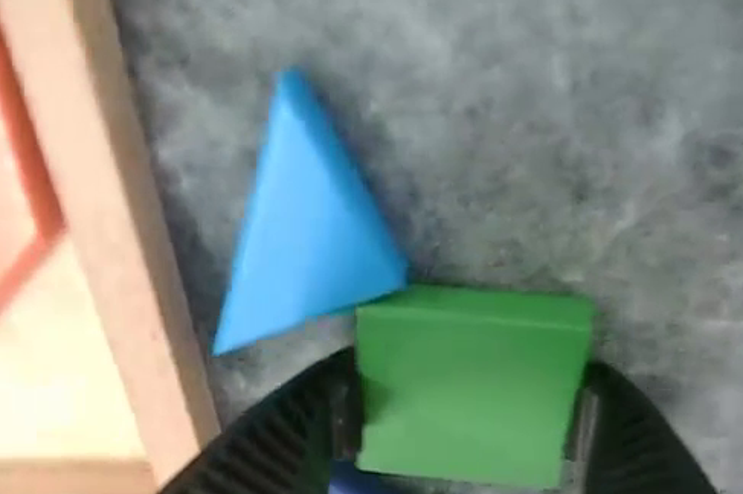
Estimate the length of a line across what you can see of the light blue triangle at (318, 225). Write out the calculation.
True size: about 2.4 cm
Opposite edges: (246, 210), (397, 243)
Size in the image = sqrt((397 - 246)^2 + (243 - 210)^2) = 155 px
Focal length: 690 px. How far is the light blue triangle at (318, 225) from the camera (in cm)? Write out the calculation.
Distance from the camera = focal length * true size / size in the image = 690 * 2.4 / 155 = 10.7 cm
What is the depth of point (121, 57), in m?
0.10
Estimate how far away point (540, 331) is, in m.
0.11
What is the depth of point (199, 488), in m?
0.09
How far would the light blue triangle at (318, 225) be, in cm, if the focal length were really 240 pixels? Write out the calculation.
Distance from the camera = focal length * true size / size in the image = 240 * 2.4 / 155 = 3.7 cm
